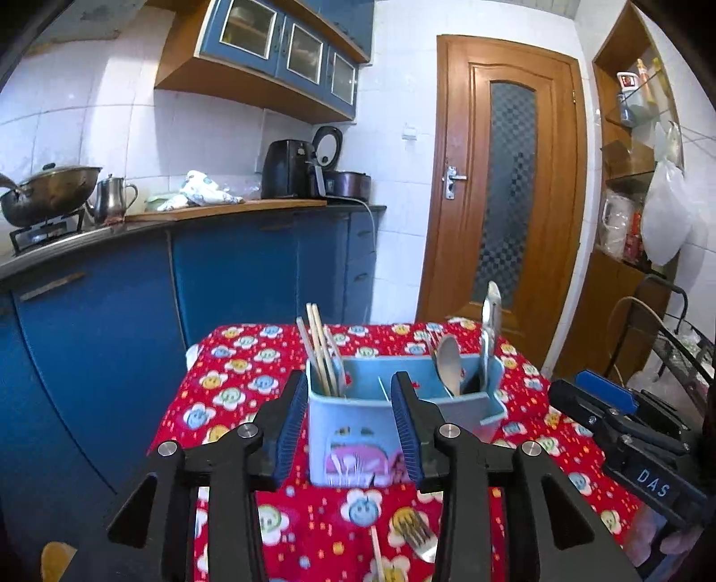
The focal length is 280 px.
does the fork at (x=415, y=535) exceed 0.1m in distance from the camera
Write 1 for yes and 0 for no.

1

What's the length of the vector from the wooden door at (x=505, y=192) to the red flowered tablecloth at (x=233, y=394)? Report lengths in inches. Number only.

57.6

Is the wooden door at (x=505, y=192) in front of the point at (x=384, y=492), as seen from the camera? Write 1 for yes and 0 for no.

0

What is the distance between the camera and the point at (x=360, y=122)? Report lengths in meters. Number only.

1.384

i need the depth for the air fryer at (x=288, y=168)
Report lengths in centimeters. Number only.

104.1

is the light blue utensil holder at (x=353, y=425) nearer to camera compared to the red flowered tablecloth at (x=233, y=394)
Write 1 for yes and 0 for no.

1

